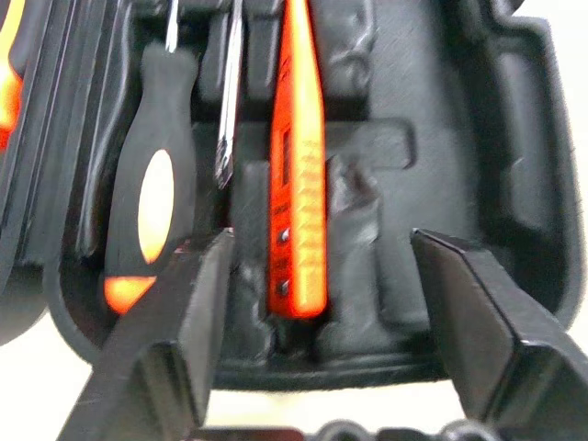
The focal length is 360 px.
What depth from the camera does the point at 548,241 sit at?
4.16 inches

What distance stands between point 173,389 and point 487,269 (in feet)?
0.213

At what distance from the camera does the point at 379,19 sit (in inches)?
5.45

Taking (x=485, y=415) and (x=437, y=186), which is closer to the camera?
(x=485, y=415)

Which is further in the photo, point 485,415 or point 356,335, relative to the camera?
point 356,335

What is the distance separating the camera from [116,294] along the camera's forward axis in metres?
0.098

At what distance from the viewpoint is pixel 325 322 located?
9.8 cm

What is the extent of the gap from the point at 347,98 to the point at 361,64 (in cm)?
1.2

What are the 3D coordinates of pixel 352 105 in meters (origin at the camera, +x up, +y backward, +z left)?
(0.040, -0.122, -0.020)

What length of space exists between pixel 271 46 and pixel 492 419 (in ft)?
0.397

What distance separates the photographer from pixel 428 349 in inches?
3.73

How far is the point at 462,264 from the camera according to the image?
7.7 centimetres

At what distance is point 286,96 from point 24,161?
0.262ft

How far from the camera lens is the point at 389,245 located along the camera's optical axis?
4.50 inches

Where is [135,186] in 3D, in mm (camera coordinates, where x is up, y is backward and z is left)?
(11, -105, 45)

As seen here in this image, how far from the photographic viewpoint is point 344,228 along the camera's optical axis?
0.104 meters

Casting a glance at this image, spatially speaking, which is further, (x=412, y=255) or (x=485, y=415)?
(x=412, y=255)

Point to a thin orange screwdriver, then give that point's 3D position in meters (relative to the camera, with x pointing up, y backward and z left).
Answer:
(299,165), at (0.016, -0.105, -0.002)
